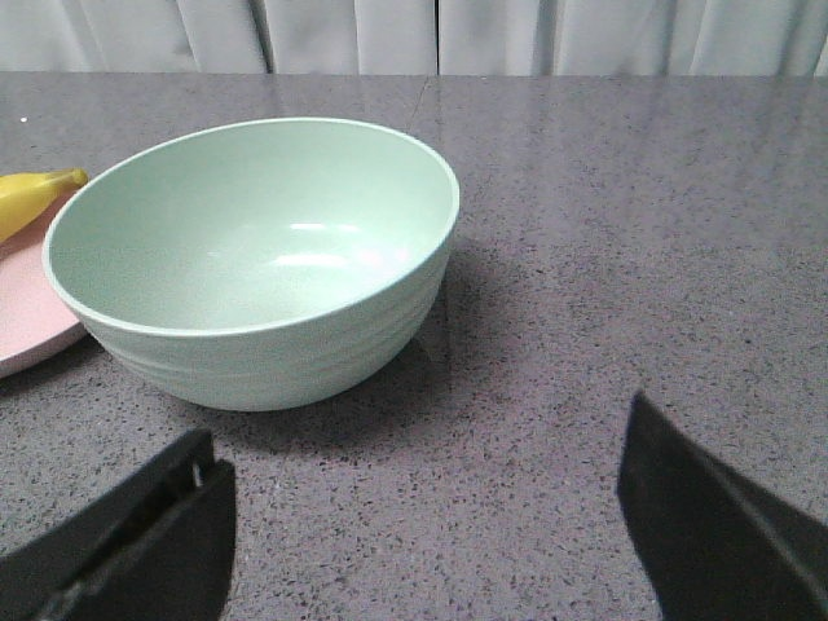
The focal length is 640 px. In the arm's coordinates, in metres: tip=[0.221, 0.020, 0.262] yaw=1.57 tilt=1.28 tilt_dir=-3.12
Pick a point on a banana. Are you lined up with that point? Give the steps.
Banana: at (27, 193)
Going straight down, the gripper lands: below the image
Gap right in the image ≈ -0.280 m
Gap up in the image ≈ 0.327 m
Image right, in the arm's axes = (cos(yaw), sin(yaw)) = (cos(1.57), sin(1.57)) = (0.001, 1.000)
Image up, in the arm's axes = (-sin(yaw), cos(yaw)) = (-1.000, 0.001)
Move = gap right · image right + gap up · image up = -0.280 · (0.001, 1.000) + 0.327 · (-1.000, 0.001) = (-0.327, -0.280) m
Goal = tip + move = (0.221, 0.020) + (-0.327, -0.280) = (-0.106, -0.260) m
Length of the move = √((-0.327)² + (-0.280)²) = 0.430 m
Lined up (within 0.02 m)? 0.430 ≥ 0.02, so no
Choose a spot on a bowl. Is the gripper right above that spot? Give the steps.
Bowl: at (256, 261)
Going straight down, the gripper lands: below the image
Gap right in the image ≈ -0.111 m
Gap up in the image ≈ 0.261 m
Image right, in the arm's axes = (cos(yaw), sin(yaw)) = (cos(1.57), sin(1.57)) = (0.001, 1.000)
Image up, in the arm's axes = (-sin(yaw), cos(yaw)) = (-1.000, 0.001)
Move = gap right · image right + gap up · image up = -0.111 · (0.001, 1.000) + 0.261 · (-1.000, 0.001) = (-0.261, -0.111) m
Goal = tip + move = (0.221, 0.020) + (-0.261, -0.111) = (-0.040, -0.091) m
Length of the move = √((-0.261)² + (-0.111)²) = 0.284 m
Lined up (within 0.02 m)? 0.284 ≥ 0.02, so no
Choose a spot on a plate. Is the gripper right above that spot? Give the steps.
Plate: at (39, 326)
Going straight down, the gripper lands: below the image
Gap right in the image ≈ -0.241 m
Gap up in the image ≈ 0.226 m
Image right, in the arm's axes = (cos(yaw), sin(yaw)) = (cos(1.57), sin(1.57)) = (0.001, 1.000)
Image up, in the arm's axes = (-sin(yaw), cos(yaw)) = (-1.000, 0.001)
Move = gap right · image right + gap up · image up = -0.241 · (0.001, 1.000) + 0.226 · (-1.000, 0.001) = (-0.226, -0.241) m
Goal = tip + move = (0.221, 0.020) + (-0.226, -0.241) = (-0.005, -0.221) m
Length of the move = √((-0.226)² + (-0.241)²) = 0.330 m
Lined up (within 0.02 m)? 0.330 ≥ 0.02, so no
